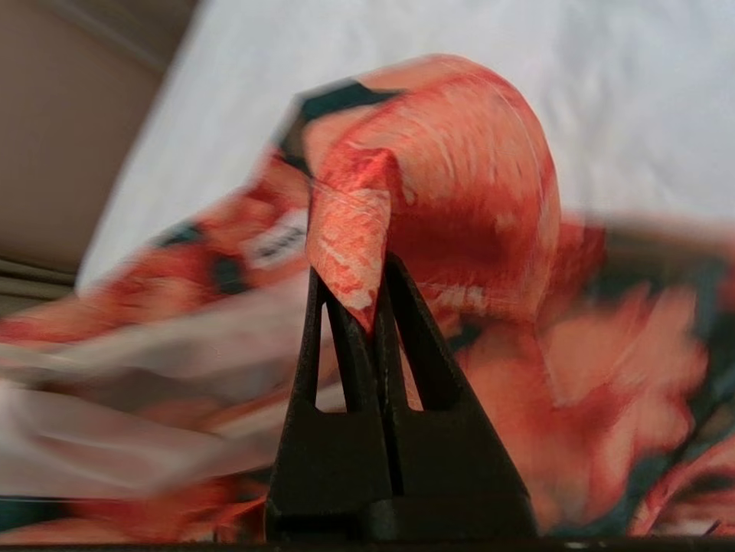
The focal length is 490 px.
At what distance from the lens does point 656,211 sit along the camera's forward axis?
36.5cm

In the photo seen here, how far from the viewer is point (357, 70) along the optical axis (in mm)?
549

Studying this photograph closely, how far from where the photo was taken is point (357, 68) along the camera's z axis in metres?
0.550

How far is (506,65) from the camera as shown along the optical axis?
0.453 metres
